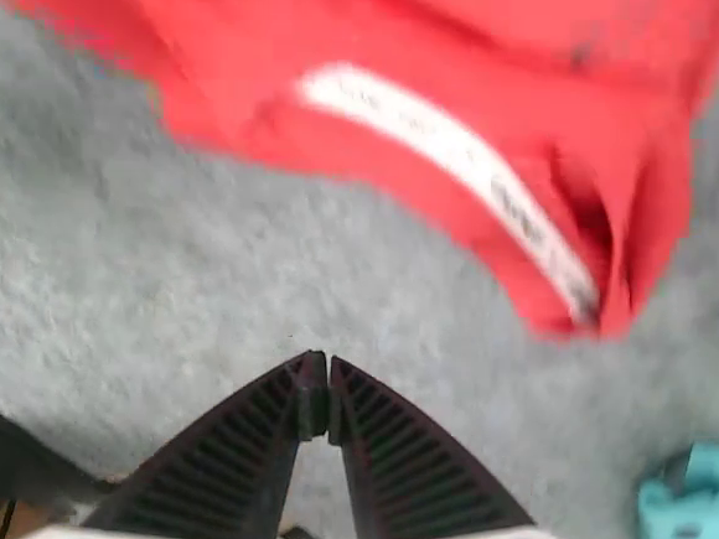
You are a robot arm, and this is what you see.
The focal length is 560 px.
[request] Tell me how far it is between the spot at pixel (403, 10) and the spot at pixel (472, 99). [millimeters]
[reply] 35 millimeters
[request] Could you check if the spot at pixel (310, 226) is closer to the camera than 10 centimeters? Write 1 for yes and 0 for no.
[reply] 0
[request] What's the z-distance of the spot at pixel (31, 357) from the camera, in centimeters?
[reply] 23.3 centimeters
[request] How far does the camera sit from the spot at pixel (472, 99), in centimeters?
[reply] 18.2 centimeters
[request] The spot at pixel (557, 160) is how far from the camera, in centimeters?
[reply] 19.0 centimeters
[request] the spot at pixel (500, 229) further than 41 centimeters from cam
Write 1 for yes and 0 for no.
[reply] 0
